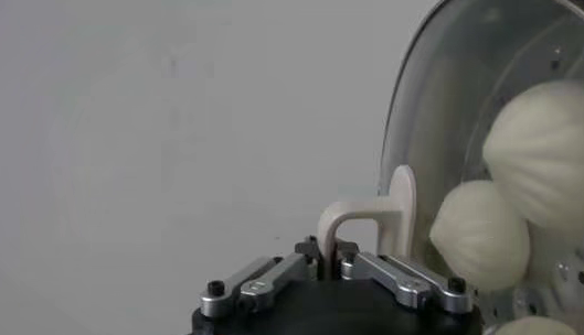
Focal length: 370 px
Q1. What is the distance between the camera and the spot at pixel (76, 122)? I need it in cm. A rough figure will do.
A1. ~47 cm

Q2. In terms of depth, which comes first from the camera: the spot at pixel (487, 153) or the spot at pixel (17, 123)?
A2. The spot at pixel (487, 153)

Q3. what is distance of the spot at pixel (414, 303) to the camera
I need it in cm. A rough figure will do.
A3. ~15 cm

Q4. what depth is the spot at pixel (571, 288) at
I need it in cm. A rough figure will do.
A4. ~21 cm

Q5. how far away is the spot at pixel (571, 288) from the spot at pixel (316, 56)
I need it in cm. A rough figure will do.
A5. ~35 cm

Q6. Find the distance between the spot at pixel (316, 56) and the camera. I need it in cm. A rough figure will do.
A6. ~46 cm

